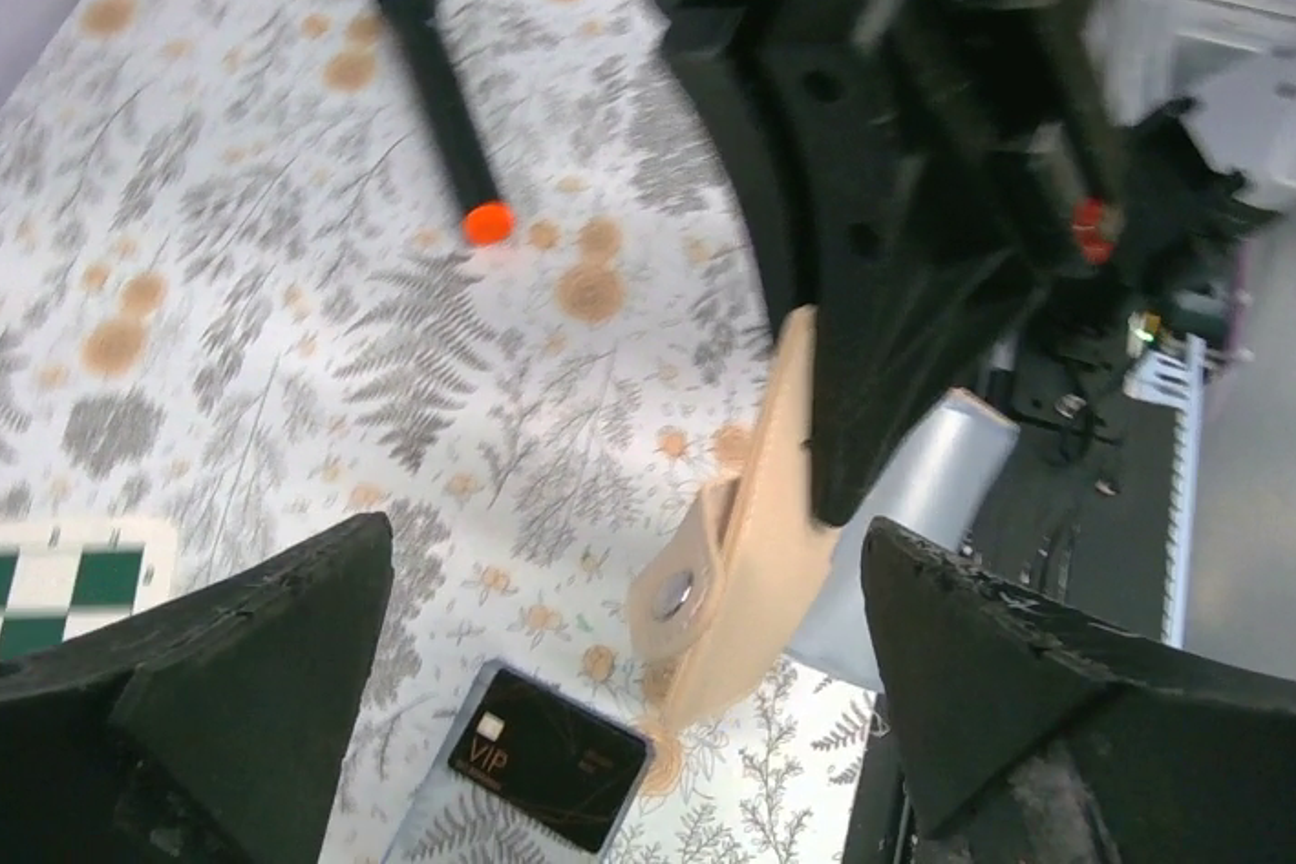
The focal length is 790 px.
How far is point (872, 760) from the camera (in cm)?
43.2
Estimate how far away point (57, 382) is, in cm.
50.4
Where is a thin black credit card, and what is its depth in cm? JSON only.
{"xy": [543, 753], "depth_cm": 38.6}
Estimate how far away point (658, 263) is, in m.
0.535
